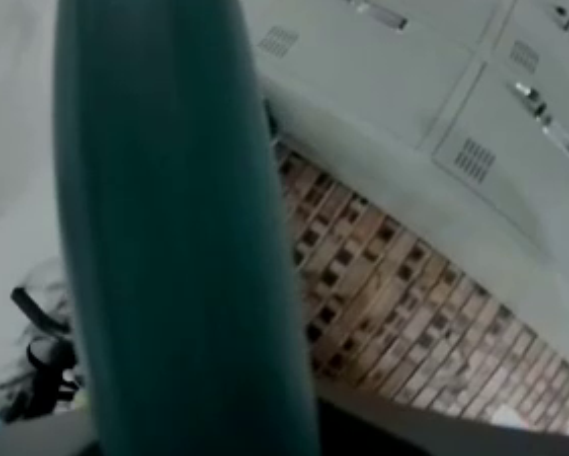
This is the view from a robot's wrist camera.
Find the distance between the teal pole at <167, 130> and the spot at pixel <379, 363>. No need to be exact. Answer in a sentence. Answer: distance from the teal pole at <167, 130> to the spot at pixel <379, 363> is roughly 42 inches
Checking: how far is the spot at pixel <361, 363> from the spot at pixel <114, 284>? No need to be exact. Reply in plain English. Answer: Straight-line distance, the spot at pixel <361, 363> to the spot at pixel <114, 284>: 41 inches.
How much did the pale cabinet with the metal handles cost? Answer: The photo can't tell.
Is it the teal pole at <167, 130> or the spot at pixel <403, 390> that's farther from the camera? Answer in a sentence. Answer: Checking the teal pole at <167, 130> against the spot at pixel <403, 390>, the farther from the camera turns out to be the spot at pixel <403, 390>.
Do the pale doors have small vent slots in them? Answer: Yes, they do.
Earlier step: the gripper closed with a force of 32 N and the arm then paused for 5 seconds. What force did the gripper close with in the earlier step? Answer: 32 N
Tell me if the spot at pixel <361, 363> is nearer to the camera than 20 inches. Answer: nope
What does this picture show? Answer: A large teal object fills much of a tilted close-up view, with pale locker-like doors and a brown patterned floor behind it.
